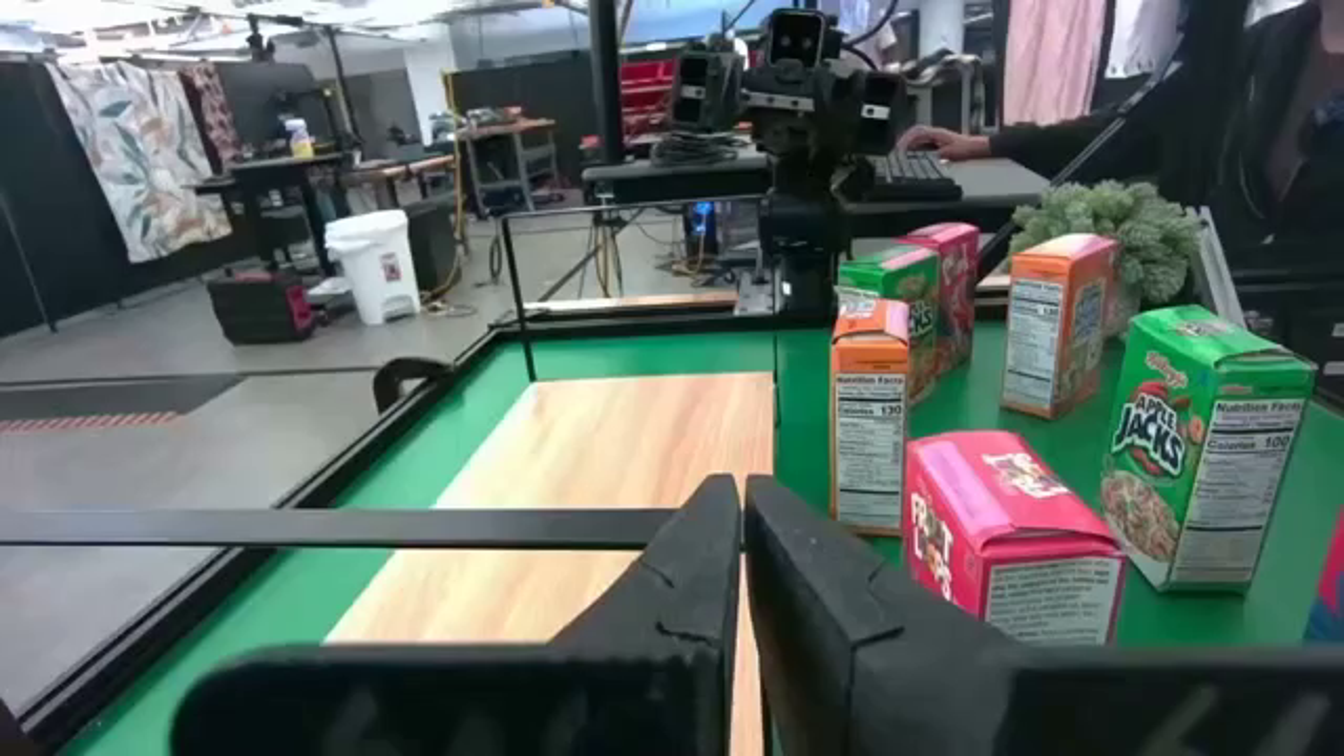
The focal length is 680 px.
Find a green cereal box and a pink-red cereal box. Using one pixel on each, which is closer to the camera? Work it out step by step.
Green cereal box: pixel (1214, 385), depth ~ 28.2 cm
Pink-red cereal box: pixel (1015, 553), depth ~ 19.4 cm
Depths: 19.4 < 28.2
Closer: pink-red cereal box
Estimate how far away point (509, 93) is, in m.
4.924
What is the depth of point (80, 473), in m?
2.624
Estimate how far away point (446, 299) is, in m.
4.553
